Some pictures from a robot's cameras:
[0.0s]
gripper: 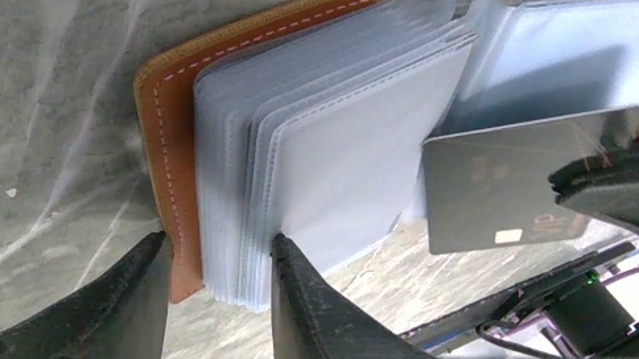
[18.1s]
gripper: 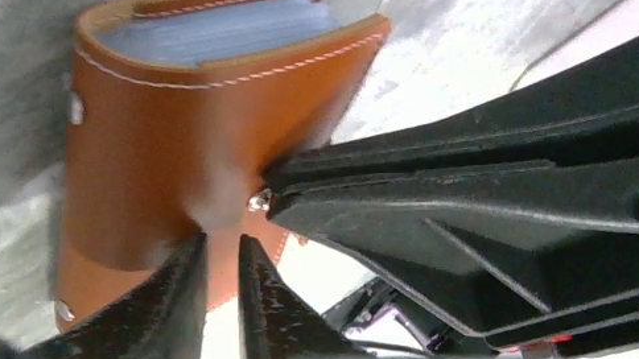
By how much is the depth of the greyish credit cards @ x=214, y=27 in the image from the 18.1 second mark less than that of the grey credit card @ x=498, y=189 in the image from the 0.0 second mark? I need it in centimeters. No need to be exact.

6cm

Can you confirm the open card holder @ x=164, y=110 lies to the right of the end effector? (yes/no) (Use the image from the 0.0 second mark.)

no

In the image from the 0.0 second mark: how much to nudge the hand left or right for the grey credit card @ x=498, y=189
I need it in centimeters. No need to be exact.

right: 9cm

